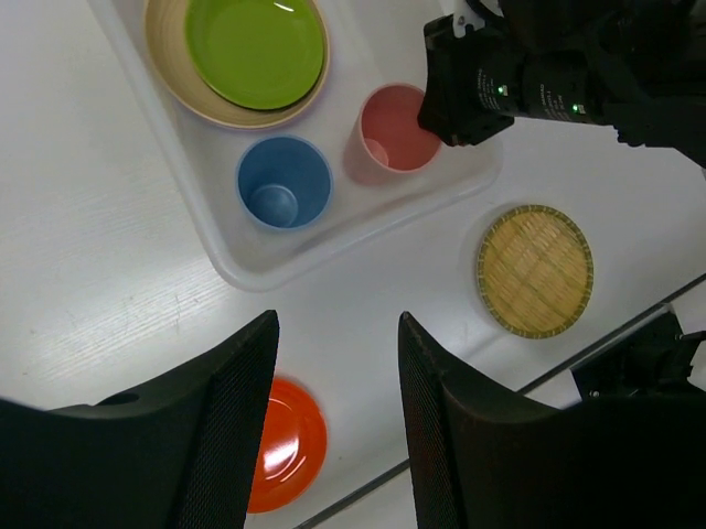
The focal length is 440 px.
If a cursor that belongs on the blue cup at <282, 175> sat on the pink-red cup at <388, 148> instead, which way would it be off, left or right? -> right
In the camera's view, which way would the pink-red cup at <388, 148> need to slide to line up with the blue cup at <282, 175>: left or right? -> left
